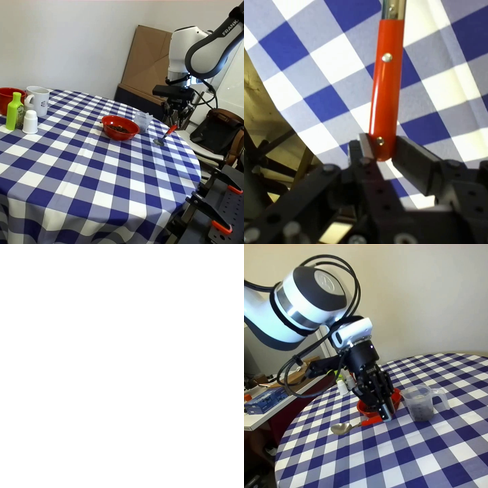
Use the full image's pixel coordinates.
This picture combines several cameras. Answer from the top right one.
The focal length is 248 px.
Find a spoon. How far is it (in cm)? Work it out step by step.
Position in the image: (387, 87)
Endpoints: (373, 78), (400, 81)
Size in pixels = sqrt((400 - 373)^2 + (81 - 78)^2) = 27 px
True size: about 1.7 cm
Depth = focal length * true size / size in pixels = 248 * 1.7 / 27 = 15.6 cm
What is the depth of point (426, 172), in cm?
12.2
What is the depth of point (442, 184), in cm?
10.2
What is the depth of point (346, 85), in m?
0.288
